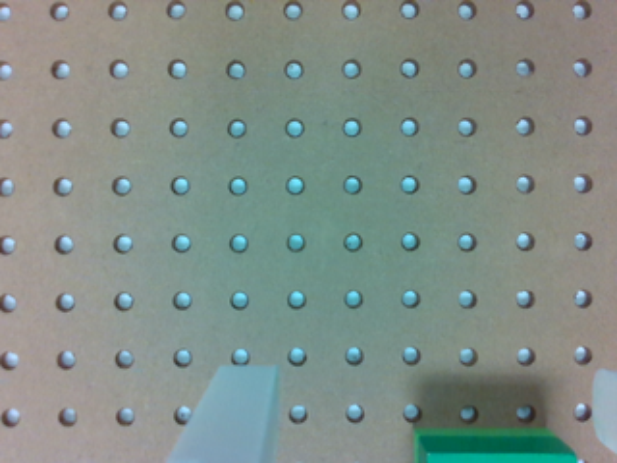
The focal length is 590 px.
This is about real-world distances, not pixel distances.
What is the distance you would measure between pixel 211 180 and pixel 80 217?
59 millimetres

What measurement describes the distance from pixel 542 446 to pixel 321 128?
0.162 meters

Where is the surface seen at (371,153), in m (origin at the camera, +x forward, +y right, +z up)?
(0.261, 0.027, 0.034)

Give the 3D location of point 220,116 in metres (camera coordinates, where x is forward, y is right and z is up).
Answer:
(0.260, -0.039, 0.050)

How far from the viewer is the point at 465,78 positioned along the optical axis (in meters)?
0.261

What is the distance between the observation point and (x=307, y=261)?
0.261 m

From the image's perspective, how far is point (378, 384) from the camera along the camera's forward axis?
0.862ft

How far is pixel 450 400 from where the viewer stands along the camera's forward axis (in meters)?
0.263

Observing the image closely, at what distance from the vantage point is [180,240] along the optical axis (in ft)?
0.864

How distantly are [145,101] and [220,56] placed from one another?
38 millimetres

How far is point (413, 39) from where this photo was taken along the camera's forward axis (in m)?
0.260

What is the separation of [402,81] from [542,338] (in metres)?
0.129

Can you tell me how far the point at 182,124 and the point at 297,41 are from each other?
62 millimetres

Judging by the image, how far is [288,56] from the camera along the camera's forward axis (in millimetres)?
260

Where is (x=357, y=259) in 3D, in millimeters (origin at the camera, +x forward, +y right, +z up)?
(262, 21, -13)

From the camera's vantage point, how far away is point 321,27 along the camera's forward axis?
259mm

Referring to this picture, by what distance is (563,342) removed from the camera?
263 mm

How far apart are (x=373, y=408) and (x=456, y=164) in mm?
114
